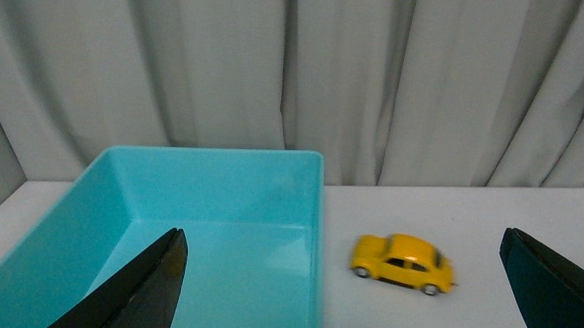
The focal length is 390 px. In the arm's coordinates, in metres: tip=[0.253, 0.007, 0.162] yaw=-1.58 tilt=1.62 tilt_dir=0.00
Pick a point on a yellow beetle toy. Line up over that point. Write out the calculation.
Yellow beetle toy: pixel (401, 262)
Where the gripper would land: below the image
Offset right in the image: about 0.098 m
Offset up in the image: about 0.226 m
Image right, in the arm's axes = (cos(yaw), sin(yaw)) = (cos(-1.58), sin(-1.58)) = (-0.009, -1.000)
Image up, in the arm's axes = (-sin(yaw), cos(yaw)) = (1.000, -0.009)
Move = offset right * image right + offset up * image up = 0.098 * (-0.009, -1.000) + 0.226 * (1.000, -0.009) = (0.225, -0.100) m
New position = tip + move = (0.253, 0.007) + (0.225, -0.100) = (0.478, -0.093) m
Distance to move = sqrt(0.225^2 + (-0.100)^2) = 0.246 m
Lined up before moving (within 0.02 m)? 0.246 >= 0.02, so no
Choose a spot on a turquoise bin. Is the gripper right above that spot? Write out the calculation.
Turquoise bin: pixel (320, 203)
Where the gripper would land: below the image
Offset right in the image: about 0.010 m
Offset up in the image: about 0.219 m
Image right, in the arm's axes = (cos(yaw), sin(yaw)) = (cos(-1.58), sin(-1.58)) = (-0.009, -1.000)
Image up, in the arm's axes = (-sin(yaw), cos(yaw)) = (1.000, -0.009)
Move = offset right * image right + offset up * image up = 0.010 * (-0.009, -1.000) + 0.219 * (1.000, -0.009) = (0.219, -0.012) m
New position = tip + move = (0.253, 0.007) + (0.219, -0.012) = (0.472, -0.005) m
Distance to move = sqrt(0.219^2 + (-0.012)^2) = 0.219 m
Lined up (within 0.02 m)? 0.219 >= 0.02, so no
